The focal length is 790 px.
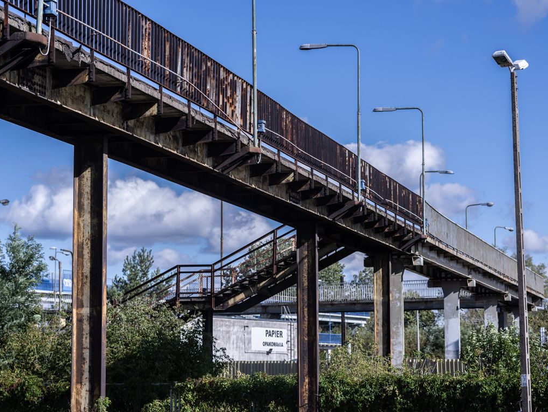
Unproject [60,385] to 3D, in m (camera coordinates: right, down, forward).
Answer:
(-5.84, 4.90, 21.77)

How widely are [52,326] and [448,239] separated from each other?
2004cm

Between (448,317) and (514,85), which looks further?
(448,317)

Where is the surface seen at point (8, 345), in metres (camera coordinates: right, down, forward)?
(-8.76, 4.60, 26.24)

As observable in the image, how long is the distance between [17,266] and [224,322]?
20186 mm

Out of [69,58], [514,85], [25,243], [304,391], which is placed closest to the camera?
[69,58]

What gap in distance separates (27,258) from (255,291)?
923cm

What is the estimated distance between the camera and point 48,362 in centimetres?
2492

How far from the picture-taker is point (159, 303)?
104ft

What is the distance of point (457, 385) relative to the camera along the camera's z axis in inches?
848

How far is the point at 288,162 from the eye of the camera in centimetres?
2241

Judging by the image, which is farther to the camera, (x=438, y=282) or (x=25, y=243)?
(x=438, y=282)

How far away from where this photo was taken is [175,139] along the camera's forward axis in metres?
18.4

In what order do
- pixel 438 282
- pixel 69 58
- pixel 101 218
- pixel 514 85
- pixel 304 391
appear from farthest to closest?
pixel 438 282
pixel 304 391
pixel 514 85
pixel 101 218
pixel 69 58

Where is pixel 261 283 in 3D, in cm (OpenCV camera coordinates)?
(-53, 313, 3231)

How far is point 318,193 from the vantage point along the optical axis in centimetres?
2474

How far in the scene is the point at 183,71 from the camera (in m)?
17.7

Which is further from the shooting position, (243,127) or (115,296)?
(115,296)

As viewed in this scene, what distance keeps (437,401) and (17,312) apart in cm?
1453

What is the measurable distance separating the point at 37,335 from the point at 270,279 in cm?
998

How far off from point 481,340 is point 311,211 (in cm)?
1136

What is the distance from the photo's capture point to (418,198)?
35015 mm

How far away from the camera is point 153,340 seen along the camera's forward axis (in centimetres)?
2526
